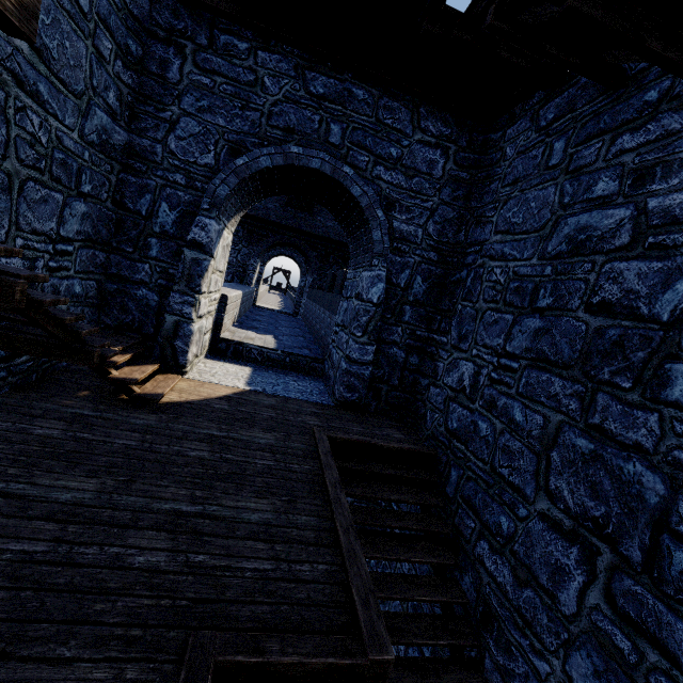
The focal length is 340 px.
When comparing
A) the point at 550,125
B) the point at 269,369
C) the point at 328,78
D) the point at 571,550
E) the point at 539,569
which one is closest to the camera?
the point at 571,550

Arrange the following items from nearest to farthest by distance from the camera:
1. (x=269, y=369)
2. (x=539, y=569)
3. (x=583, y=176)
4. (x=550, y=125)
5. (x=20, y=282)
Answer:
(x=20, y=282) < (x=539, y=569) < (x=583, y=176) < (x=550, y=125) < (x=269, y=369)

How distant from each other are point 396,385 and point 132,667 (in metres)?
5.72

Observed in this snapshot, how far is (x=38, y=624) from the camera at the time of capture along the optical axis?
6.00 ft

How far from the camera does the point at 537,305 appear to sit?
4.32 meters

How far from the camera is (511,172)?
5500 millimetres

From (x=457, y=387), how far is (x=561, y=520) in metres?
2.48

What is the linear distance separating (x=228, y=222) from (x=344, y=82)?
324cm

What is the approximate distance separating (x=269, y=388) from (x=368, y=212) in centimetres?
384

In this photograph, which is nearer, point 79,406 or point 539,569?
point 539,569

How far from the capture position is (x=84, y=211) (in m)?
4.82

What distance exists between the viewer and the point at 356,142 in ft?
19.8

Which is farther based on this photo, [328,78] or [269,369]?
[269,369]

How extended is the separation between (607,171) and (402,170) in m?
3.34

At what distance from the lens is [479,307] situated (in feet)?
18.1

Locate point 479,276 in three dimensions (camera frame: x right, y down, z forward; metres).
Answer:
(2.31, -1.08, 5.71)

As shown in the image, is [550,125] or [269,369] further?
[269,369]

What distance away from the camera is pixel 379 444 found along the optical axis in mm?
5320

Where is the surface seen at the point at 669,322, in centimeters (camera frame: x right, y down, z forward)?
(274, -16, 286)

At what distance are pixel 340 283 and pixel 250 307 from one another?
5.96 metres

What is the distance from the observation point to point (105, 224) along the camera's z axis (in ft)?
17.5

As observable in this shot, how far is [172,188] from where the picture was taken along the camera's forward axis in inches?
223

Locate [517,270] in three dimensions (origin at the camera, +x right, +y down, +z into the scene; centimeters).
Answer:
(249, -101, 485)
